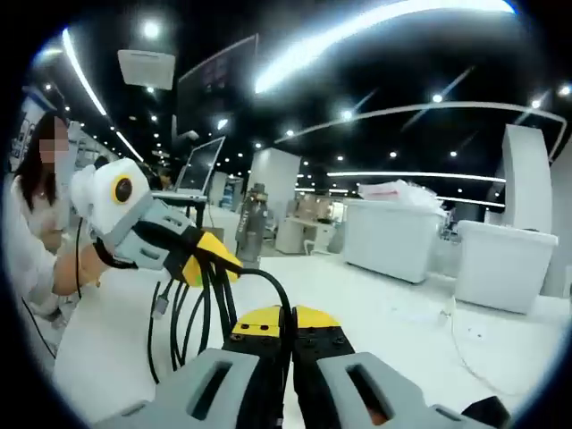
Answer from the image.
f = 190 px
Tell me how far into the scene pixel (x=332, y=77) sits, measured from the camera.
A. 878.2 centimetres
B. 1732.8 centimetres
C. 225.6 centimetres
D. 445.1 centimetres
C.
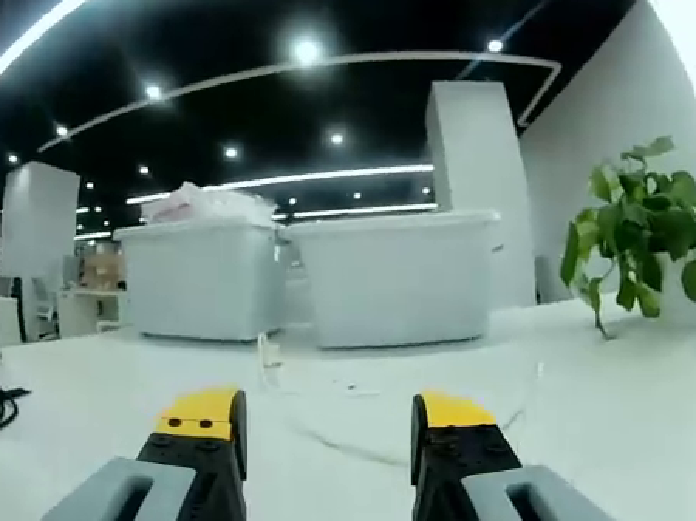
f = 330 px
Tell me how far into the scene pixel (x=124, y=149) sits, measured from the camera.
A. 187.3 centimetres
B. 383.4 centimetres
B.
